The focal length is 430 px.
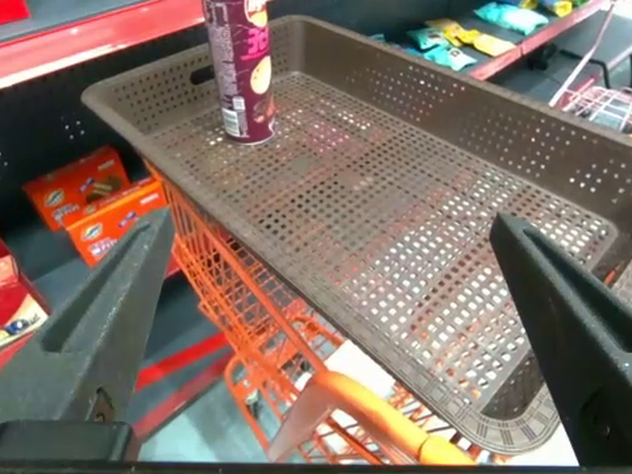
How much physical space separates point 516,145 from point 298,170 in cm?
26.4

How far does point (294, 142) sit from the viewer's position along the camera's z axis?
1.846 ft

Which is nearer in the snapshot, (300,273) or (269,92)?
(300,273)

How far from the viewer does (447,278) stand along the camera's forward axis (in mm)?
432

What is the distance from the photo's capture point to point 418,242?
46.3 centimetres

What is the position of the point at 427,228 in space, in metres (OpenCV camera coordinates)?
(0.123, -0.009, 0.477)

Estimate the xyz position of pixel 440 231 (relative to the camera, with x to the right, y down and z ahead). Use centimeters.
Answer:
(13.7, -0.6, 47.4)

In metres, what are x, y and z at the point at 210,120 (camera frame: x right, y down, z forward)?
(-0.147, -0.161, 0.584)

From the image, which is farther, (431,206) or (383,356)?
(431,206)

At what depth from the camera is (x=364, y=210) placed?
1.611ft

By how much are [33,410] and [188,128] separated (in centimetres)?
55.0

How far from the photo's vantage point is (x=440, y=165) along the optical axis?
54.3 centimetres

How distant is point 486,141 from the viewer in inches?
21.13

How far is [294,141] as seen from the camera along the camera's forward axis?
56.5 cm

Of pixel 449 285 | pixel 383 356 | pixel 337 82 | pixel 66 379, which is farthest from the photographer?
pixel 337 82

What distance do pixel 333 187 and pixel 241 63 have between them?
17.9 centimetres

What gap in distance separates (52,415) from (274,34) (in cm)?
64.8

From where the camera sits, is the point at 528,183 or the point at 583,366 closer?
the point at 583,366

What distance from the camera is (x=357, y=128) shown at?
0.588 m

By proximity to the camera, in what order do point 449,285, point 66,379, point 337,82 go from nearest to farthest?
point 66,379, point 449,285, point 337,82

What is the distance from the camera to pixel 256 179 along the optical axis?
513 mm

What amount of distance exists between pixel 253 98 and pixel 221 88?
0.040 meters

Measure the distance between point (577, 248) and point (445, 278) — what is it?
0.488 ft
